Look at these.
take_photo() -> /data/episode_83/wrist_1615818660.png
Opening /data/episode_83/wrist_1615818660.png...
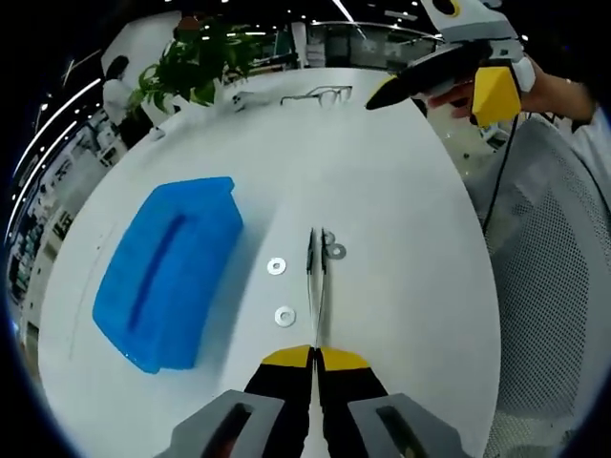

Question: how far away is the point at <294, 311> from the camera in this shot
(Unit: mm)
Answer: 147 millimetres

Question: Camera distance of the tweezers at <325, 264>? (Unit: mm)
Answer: 165 millimetres

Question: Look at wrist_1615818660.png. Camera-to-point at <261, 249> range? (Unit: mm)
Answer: 180 millimetres

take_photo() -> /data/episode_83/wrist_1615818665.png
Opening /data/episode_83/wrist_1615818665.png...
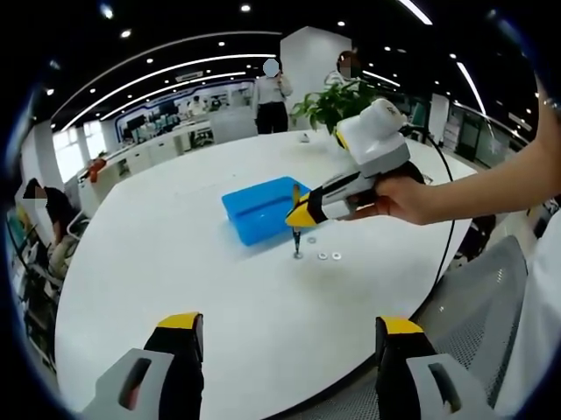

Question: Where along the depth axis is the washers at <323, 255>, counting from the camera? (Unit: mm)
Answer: 306 millimetres

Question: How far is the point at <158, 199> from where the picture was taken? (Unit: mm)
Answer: 493 millimetres

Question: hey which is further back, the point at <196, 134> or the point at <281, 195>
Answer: the point at <196, 134>

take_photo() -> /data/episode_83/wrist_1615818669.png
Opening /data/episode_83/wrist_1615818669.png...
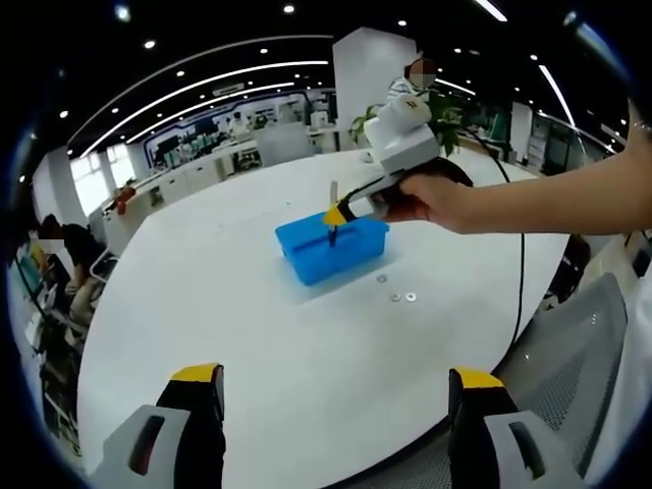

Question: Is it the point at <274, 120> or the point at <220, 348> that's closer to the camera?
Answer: the point at <220, 348>

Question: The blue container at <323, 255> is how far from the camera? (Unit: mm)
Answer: 309 millimetres

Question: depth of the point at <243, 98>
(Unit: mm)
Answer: 3647 millimetres

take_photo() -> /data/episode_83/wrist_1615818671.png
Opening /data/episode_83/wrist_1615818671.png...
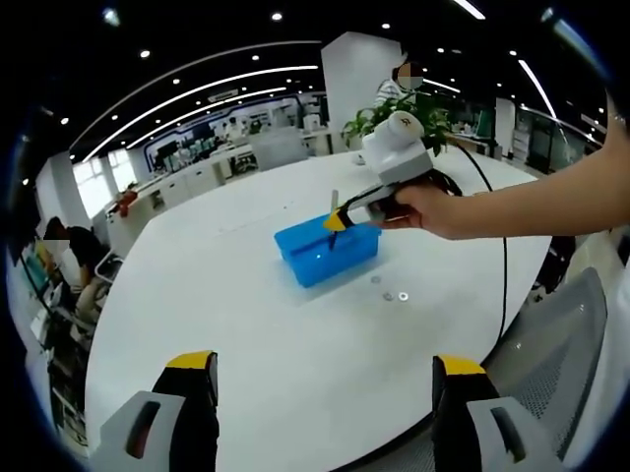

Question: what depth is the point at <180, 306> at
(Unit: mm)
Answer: 331 millimetres

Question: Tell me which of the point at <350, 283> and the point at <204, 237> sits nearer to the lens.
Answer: the point at <350, 283>

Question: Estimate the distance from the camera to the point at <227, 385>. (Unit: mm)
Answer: 212 millimetres

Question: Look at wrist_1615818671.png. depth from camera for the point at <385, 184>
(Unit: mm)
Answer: 215 millimetres

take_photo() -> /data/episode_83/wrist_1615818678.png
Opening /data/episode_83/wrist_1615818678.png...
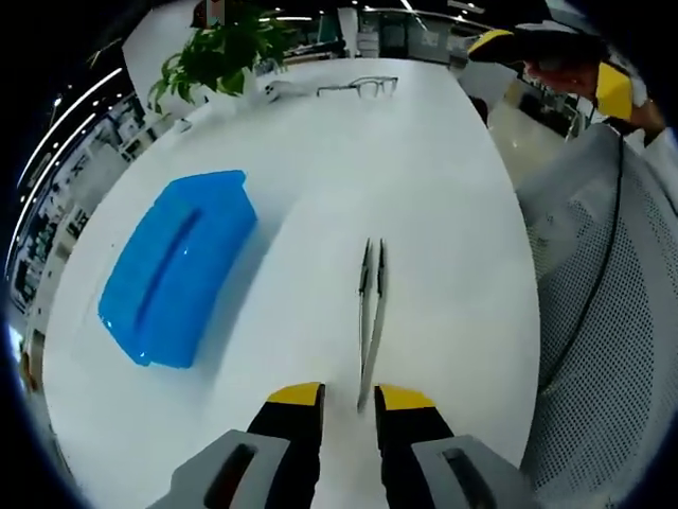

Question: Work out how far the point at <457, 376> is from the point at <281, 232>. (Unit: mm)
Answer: 176 millimetres

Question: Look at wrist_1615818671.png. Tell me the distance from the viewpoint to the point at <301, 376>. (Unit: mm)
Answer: 223 millimetres

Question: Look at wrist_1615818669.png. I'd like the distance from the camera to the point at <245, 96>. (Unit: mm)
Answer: 3626 millimetres

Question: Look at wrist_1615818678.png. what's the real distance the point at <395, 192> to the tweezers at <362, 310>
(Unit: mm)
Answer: 119 millimetres

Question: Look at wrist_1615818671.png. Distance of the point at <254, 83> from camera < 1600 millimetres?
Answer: no

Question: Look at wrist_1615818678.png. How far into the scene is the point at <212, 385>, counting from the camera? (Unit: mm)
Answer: 125 millimetres

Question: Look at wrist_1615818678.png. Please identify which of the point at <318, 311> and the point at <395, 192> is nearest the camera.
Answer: the point at <318, 311>

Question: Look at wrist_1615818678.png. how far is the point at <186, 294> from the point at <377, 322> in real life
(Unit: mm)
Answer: 134 millimetres

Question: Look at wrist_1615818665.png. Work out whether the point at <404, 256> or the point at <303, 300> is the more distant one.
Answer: the point at <404, 256>

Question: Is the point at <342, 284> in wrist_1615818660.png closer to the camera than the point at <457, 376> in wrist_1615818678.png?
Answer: no

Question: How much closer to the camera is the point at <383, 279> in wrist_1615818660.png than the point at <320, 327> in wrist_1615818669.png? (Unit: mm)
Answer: 116 millimetres

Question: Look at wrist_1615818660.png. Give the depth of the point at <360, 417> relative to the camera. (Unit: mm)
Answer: 46 millimetres

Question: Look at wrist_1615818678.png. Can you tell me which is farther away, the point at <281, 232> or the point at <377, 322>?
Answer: the point at <281, 232>

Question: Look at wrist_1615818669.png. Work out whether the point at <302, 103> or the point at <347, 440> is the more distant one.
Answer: the point at <302, 103>

